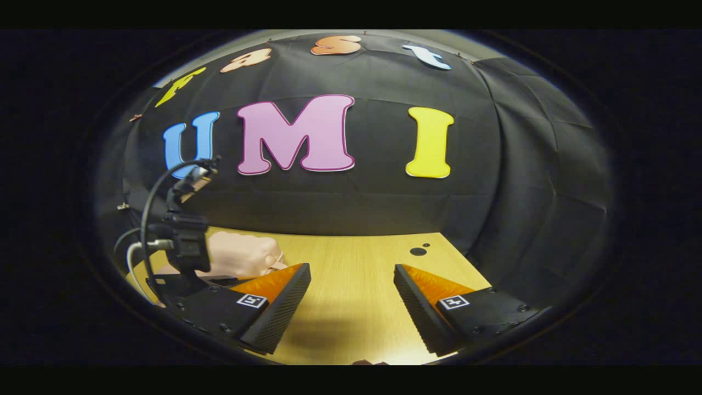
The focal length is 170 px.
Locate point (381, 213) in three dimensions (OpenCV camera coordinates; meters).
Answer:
(0.097, 0.009, 0.539)

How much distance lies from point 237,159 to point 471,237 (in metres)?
1.045

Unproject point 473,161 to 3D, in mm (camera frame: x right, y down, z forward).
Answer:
(445, -203, 446)

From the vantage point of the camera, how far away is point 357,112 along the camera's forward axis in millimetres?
363

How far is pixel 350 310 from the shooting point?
0.293m

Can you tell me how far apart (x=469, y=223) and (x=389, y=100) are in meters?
0.635

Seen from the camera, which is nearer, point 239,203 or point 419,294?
point 419,294

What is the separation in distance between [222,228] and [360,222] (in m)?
0.620

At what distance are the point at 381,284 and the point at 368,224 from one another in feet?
0.818

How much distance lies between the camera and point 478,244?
635 millimetres

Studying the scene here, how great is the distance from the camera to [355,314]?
0.927 feet

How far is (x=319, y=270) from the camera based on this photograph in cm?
42.4

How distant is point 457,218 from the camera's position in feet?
1.869

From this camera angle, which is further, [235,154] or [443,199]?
[443,199]

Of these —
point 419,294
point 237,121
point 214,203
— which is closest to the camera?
point 419,294

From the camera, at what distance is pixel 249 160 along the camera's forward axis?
0.409 meters

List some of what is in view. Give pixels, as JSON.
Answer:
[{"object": "suitcase", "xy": [241, 255]}]

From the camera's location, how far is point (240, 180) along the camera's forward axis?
0.443 metres
